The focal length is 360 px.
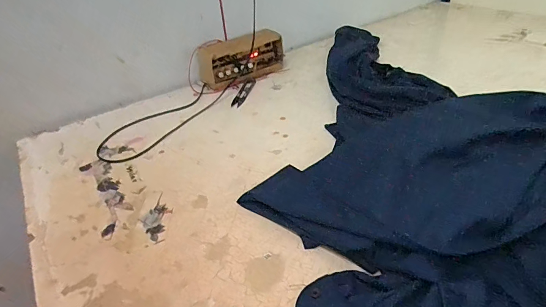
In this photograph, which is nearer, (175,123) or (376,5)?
(175,123)

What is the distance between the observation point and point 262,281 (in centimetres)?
38.3

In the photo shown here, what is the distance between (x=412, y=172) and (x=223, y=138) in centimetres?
31.2

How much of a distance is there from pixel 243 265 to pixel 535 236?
29.8 centimetres

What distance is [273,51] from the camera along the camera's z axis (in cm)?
78.7

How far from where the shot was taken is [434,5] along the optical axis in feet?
3.592

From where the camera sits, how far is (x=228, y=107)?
689 mm

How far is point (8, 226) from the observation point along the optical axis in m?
0.750

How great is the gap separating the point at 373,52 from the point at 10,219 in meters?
0.862

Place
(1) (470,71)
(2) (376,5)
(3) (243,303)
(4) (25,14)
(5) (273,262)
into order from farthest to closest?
(2) (376,5)
(1) (470,71)
(4) (25,14)
(5) (273,262)
(3) (243,303)

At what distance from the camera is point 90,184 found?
0.538 meters

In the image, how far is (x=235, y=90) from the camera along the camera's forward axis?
73.7 centimetres

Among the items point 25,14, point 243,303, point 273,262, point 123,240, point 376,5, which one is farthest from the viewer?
point 376,5

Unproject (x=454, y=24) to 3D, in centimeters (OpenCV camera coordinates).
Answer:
(48.1, -34.1, 94.2)

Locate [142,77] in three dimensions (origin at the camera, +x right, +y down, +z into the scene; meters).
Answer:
(-0.270, -0.156, 0.735)

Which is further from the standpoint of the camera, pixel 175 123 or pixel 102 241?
pixel 175 123

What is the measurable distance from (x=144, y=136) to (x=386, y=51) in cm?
56.0

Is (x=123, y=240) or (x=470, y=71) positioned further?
(x=470, y=71)

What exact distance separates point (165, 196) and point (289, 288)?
0.230 metres

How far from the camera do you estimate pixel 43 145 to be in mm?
623

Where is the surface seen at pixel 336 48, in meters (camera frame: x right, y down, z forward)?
(0.146, -0.242, 0.819)

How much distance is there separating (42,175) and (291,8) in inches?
25.26

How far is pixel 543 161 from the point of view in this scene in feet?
1.344
